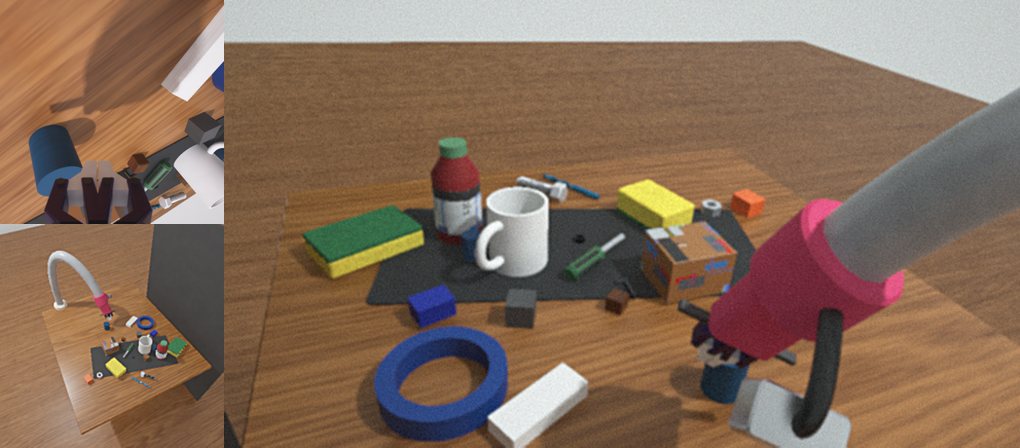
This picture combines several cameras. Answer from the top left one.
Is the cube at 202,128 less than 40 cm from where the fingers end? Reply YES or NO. YES
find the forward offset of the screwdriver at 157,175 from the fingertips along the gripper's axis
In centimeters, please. Roughly 13.0 cm.
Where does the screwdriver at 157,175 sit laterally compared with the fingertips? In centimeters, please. Something like 9.9 cm right.
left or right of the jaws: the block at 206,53 The block at 206,53? right.
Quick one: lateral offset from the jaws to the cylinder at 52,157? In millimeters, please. Something like 33 mm left.
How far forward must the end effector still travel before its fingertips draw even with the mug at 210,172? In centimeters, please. Estimated 12.1 cm.
